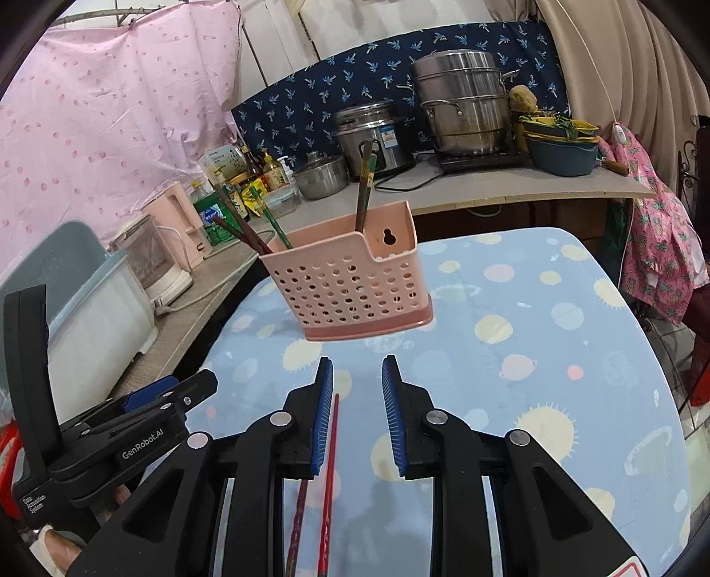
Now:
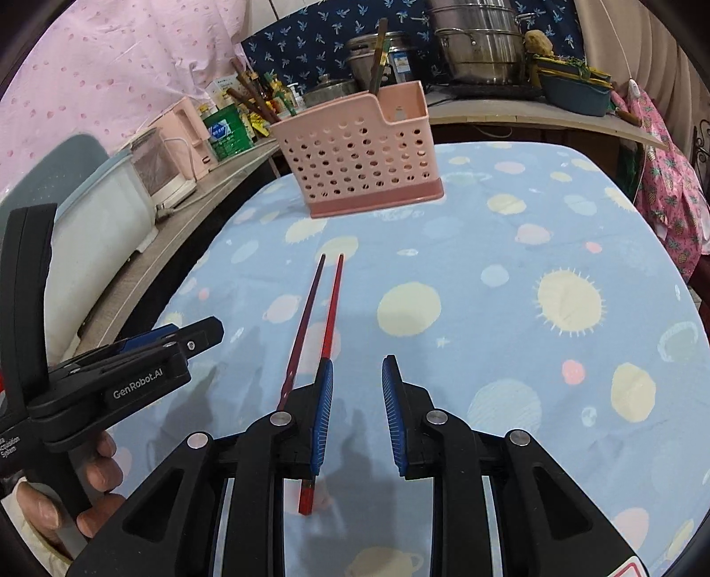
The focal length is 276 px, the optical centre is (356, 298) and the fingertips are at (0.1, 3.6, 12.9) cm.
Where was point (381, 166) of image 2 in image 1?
[371, 300]
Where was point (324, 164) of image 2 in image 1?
[315, 296]
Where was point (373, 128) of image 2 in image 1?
[361, 265]
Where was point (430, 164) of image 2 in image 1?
[419, 294]
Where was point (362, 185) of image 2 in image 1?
[353, 316]
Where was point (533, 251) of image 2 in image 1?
[515, 388]
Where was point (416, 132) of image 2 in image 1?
[404, 266]
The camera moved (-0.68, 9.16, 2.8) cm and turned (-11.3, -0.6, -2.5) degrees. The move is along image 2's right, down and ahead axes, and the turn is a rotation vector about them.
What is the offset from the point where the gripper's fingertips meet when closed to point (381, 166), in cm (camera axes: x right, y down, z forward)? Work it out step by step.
In image 1: (371, 300)
Lens distortion: too large to triangulate
Depth by eye ≈ 29.4 cm
Right of the camera ≈ 2.9 cm
Down from the camera ≈ -15.3 cm
From the fingertips = (right, down, depth) - fingertips = (2.9, -15.3, 29.4) - (0.1, 3.6, 12.9) = (2.8, -18.9, 16.5) cm
Between the fingers? no
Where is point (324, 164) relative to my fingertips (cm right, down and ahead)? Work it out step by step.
In image 1: (315, 296)
Lens distortion: too large to triangulate
Depth by eye ≈ 30.6 cm
Right of the camera ≈ -3.9 cm
Down from the camera ≈ -16.4 cm
From the fingertips = (right, down, depth) - fingertips = (-3.9, -16.4, 30.6) - (0.1, 3.6, 12.9) = (-4.0, -20.0, 17.7) cm
Between the fingers? no
